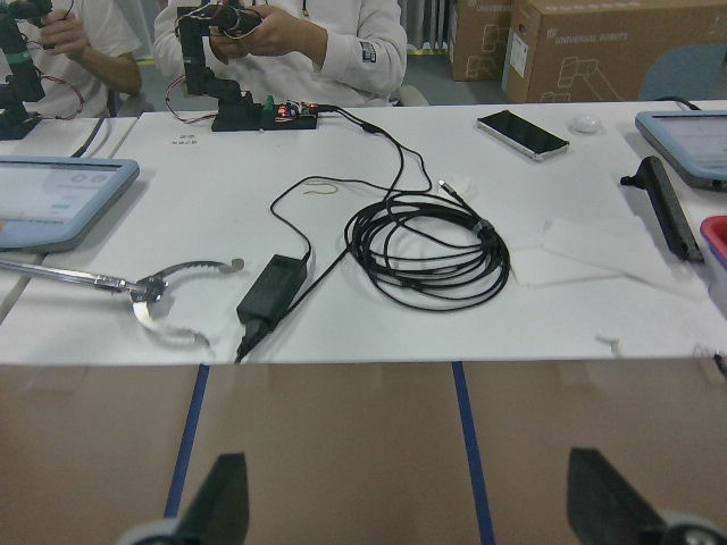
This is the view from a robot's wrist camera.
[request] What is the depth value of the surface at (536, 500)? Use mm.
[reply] 404 mm
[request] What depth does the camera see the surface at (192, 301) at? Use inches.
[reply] 26.3 in
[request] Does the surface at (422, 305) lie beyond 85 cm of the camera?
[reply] No
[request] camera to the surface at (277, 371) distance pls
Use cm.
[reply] 49.6 cm
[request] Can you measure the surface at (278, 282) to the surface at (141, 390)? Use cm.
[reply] 21.6 cm
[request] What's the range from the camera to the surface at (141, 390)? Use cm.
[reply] 48.6 cm
